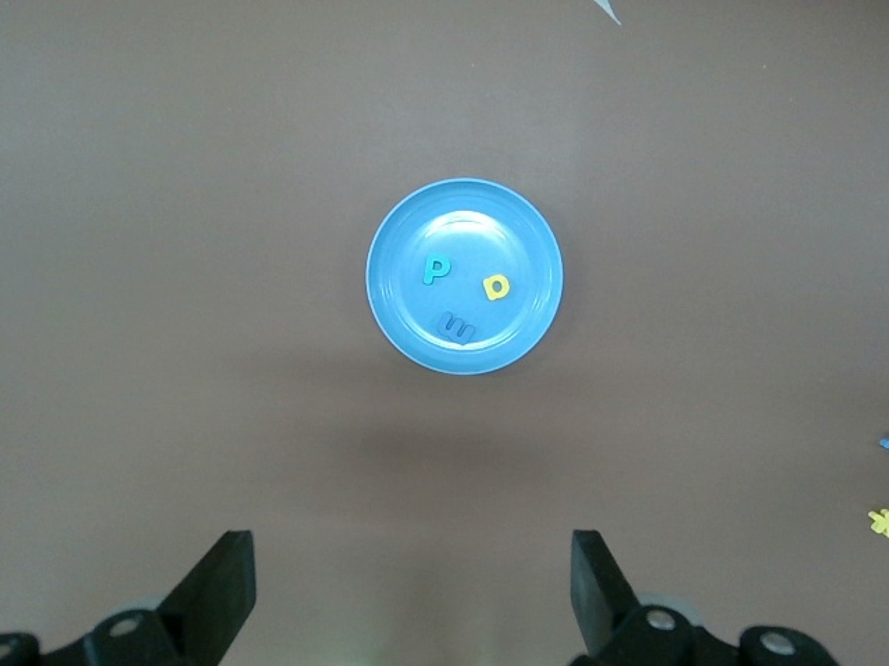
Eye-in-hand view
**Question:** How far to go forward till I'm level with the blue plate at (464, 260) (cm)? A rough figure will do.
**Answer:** 40

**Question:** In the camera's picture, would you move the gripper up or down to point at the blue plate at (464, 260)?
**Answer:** up

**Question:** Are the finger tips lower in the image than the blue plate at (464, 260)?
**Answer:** yes

